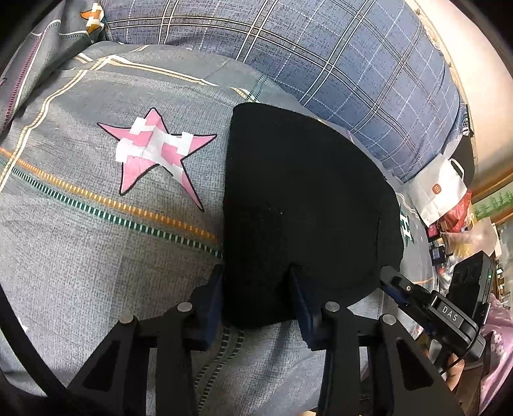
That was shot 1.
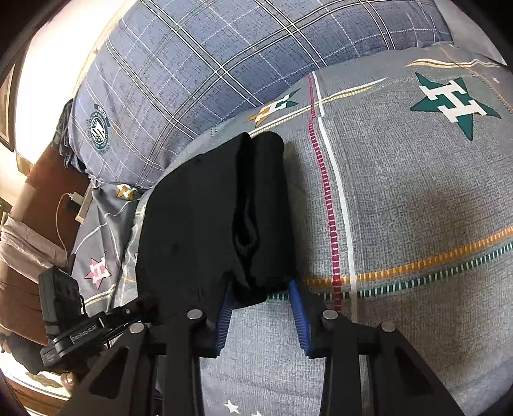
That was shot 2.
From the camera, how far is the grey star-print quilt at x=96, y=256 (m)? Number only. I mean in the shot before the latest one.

0.091

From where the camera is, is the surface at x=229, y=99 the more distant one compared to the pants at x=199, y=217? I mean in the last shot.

Yes

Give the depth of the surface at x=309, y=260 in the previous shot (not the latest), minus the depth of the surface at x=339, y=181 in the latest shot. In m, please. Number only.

-0.021

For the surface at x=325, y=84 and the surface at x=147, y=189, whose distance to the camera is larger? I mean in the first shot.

surface at x=325, y=84

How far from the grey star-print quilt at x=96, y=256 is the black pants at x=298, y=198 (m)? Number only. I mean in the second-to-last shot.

0.133

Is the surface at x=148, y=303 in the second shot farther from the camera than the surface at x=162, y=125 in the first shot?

Yes

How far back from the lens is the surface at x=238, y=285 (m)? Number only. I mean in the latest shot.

0.108

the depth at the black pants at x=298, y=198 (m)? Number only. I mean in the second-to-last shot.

0.121

